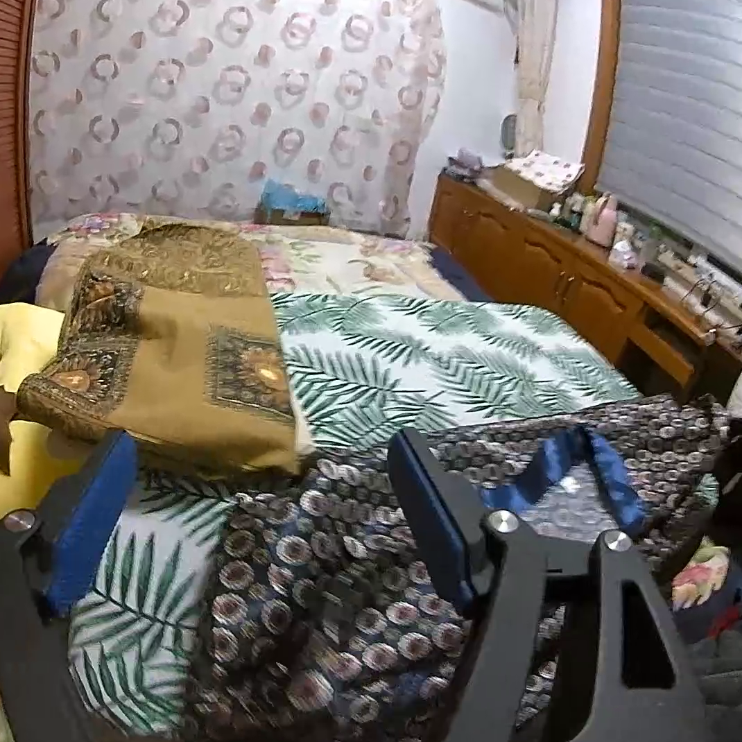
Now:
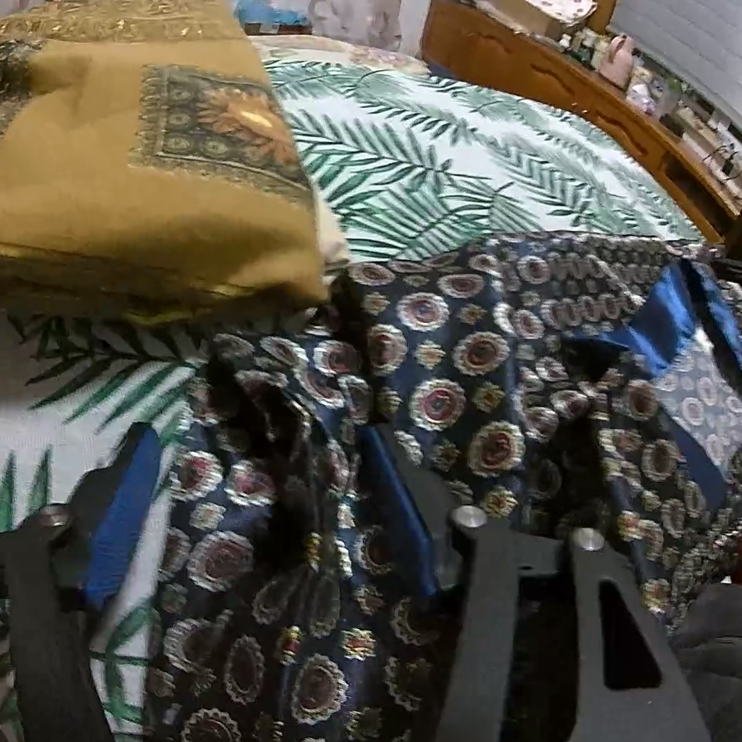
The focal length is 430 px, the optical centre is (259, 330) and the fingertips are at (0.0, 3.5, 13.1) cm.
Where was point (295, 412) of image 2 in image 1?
[268, 544]
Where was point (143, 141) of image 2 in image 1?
[210, 388]
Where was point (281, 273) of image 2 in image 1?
[274, 461]
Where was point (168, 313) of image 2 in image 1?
[217, 475]
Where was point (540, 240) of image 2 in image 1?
[438, 437]
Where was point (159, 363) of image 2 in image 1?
[210, 499]
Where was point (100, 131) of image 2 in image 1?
[185, 376]
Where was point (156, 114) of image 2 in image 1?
[215, 370]
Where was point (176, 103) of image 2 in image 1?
[226, 364]
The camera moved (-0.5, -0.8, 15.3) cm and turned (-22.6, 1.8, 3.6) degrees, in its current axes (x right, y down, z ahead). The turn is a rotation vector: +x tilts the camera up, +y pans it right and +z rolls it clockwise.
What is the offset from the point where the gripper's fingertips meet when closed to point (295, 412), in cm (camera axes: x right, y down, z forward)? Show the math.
In image 1: (268, 544)
Lens distortion: too large to triangulate
Depth: about 12.2 cm
Right of the camera = (x - centre x) * depth / focal length = (295 - 259) * 12.2 / 430 = 1.0 cm
Down from the camera = (y - centre y) * depth / focal length = (412 - 330) * 12.2 / 430 = 2.3 cm
From the fingertips = (right, down, depth) - fingertips = (1.0, 2.3, 12.2) - (0.0, 3.5, 13.1) = (1.0, -1.2, -0.9) cm
If I closed now, would that point be between the fingertips? maybe
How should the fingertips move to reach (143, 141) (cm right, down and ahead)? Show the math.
In image 1: (210, 388)
Lens distortion: too large to triangulate
Depth: about 13.7 cm
Right of the camera: about -4.1 cm
Down from the camera: about -6.7 cm
From the fingertips = (right, down, depth) - fingertips = (-4.1, -6.7, 13.7) - (0.0, 3.5, 13.1) = (-4.1, -10.2, 0.6) cm
If I closed now, would that point be between the fingertips? no
